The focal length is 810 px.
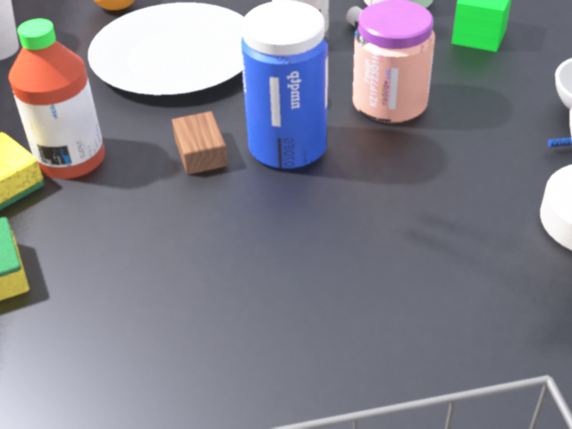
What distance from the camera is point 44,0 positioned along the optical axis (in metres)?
1.05

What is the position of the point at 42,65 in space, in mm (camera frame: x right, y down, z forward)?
(-217, -133, 717)

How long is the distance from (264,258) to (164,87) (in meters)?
0.28

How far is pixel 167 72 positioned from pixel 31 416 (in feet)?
1.47

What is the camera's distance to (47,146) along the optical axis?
76.3cm

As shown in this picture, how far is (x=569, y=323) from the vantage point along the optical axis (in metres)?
0.64

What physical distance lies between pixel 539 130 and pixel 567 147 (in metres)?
0.03

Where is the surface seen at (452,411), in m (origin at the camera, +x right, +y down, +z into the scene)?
(0.093, 0.110, 0.451)

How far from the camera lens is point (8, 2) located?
0.92 m

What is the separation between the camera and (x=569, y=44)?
939mm

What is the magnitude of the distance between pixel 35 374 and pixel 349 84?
1.522 feet

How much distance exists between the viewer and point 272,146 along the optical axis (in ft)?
2.52

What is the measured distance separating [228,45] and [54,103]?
278 mm

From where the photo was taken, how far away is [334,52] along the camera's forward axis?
3.089ft

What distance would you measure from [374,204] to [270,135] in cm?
11.7

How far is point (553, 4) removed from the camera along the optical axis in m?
1.01

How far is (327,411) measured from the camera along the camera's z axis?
589mm

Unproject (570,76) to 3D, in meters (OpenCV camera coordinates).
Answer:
(0.302, -0.146, 0.855)
